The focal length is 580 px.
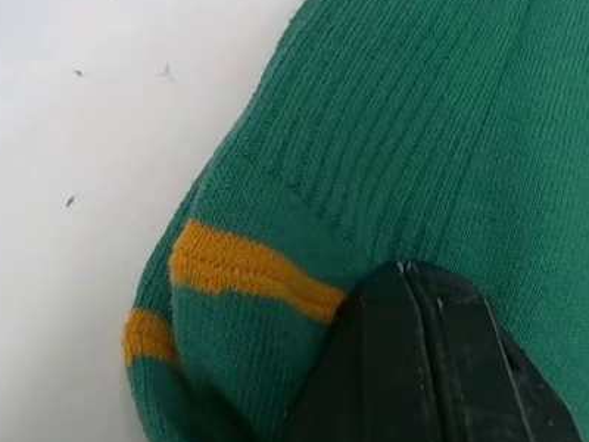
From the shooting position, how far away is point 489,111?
0.333 ft

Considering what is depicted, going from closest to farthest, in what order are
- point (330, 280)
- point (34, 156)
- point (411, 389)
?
point (411, 389)
point (330, 280)
point (34, 156)

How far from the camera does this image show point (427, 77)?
4.01 inches

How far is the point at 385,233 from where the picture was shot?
9.2 cm

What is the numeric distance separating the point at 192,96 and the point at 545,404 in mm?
84

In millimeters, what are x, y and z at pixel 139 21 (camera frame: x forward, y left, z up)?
(126, 32, 42)

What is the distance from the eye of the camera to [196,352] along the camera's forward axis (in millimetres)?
76

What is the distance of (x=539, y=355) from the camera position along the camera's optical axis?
3.44 inches

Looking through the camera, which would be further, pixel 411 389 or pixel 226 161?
pixel 226 161

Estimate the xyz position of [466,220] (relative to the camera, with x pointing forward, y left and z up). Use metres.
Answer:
(0.095, -0.029, 0.000)

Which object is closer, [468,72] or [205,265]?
[205,265]

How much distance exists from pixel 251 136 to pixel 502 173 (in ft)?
0.143

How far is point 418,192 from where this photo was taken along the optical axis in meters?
0.096

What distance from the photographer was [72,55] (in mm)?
123

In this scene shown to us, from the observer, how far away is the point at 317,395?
64mm

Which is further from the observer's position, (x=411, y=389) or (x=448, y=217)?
(x=448, y=217)

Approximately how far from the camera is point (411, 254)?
0.092 m

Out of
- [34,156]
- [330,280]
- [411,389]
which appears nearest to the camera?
[411,389]

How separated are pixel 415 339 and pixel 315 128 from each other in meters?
0.040

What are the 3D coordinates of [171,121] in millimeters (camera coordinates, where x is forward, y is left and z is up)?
(113, 23, 19)

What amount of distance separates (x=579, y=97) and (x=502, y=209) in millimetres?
28

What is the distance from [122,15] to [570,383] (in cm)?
11.3

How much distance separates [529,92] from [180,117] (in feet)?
0.215
